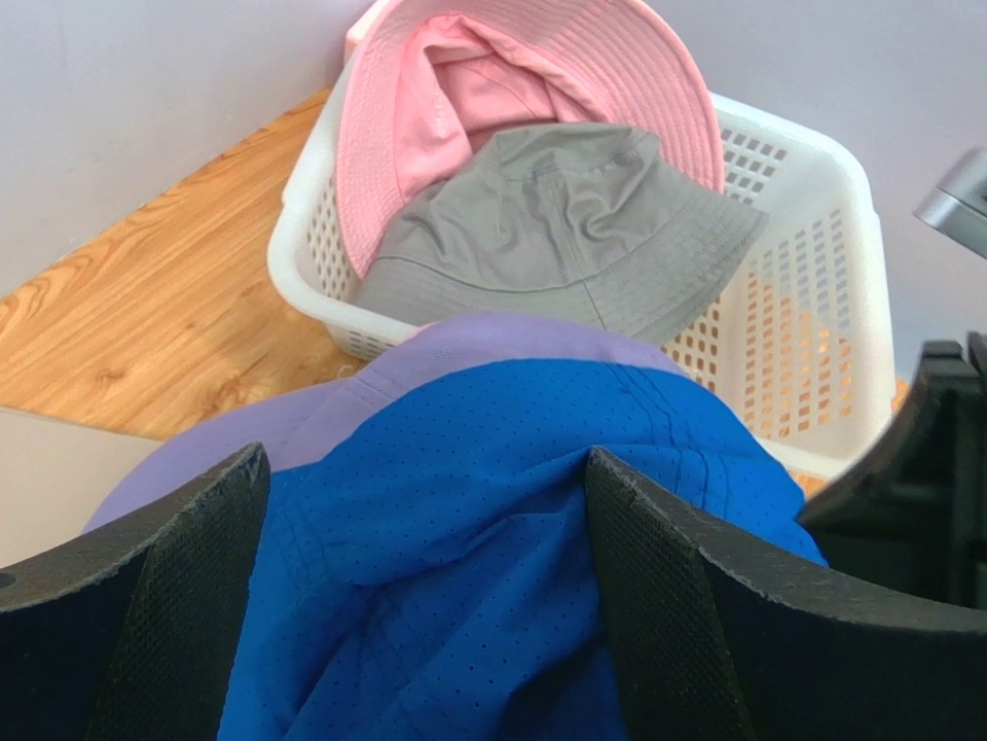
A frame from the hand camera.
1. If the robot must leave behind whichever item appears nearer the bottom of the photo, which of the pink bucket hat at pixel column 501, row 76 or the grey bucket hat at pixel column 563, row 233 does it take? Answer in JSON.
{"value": "the pink bucket hat"}
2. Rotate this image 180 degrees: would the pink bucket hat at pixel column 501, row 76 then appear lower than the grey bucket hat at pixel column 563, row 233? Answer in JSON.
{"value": "yes"}
